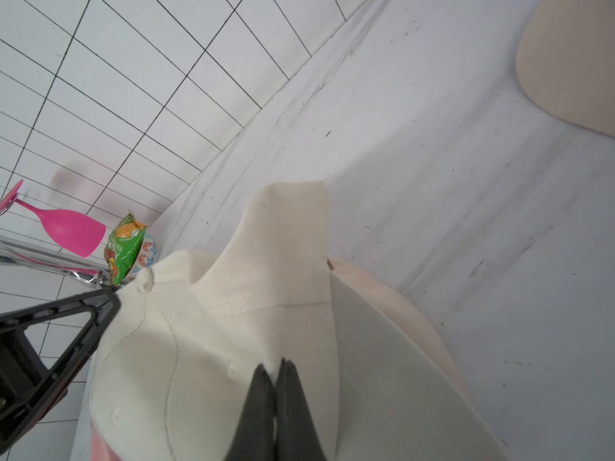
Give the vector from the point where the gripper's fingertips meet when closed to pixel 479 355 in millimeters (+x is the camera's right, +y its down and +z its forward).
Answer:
(133, 34, 109)

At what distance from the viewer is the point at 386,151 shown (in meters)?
0.313

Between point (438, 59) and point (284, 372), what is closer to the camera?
point (284, 372)

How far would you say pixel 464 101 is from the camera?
0.280 meters

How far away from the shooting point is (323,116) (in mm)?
405

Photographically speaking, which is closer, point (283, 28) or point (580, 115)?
point (580, 115)

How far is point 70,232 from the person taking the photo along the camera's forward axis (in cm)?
49.2

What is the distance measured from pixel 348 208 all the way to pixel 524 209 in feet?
0.502

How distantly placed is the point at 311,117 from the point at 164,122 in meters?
0.317

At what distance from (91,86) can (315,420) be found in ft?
1.978

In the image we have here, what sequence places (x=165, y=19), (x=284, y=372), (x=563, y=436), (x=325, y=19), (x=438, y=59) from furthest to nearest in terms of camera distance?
(x=325, y=19)
(x=165, y=19)
(x=438, y=59)
(x=563, y=436)
(x=284, y=372)

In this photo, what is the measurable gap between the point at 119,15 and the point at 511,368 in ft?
2.027

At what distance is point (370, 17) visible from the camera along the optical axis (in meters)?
0.425

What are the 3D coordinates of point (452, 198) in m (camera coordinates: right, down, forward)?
(0.130, -0.027, 0.252)

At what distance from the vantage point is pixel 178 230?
0.570 m

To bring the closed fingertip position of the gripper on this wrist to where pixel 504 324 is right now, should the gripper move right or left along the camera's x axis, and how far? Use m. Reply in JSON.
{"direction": "right", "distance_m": 0.149}

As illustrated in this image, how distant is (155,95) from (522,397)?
2.030 feet

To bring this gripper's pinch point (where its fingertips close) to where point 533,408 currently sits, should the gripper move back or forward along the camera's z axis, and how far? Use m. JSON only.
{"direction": "forward", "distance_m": 0.086}

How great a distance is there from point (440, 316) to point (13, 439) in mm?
283

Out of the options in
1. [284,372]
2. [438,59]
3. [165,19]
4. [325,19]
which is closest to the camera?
[284,372]

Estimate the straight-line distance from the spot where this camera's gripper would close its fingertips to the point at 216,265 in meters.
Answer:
0.051

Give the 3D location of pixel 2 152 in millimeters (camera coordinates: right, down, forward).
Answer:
(-629, -150, 459)

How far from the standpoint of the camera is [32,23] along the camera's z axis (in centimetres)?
34.7

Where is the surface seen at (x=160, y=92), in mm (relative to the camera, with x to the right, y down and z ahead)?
(-283, -247, 466)

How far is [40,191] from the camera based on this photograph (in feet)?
1.778

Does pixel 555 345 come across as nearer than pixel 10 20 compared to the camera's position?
Yes

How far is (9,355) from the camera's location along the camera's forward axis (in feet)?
0.410
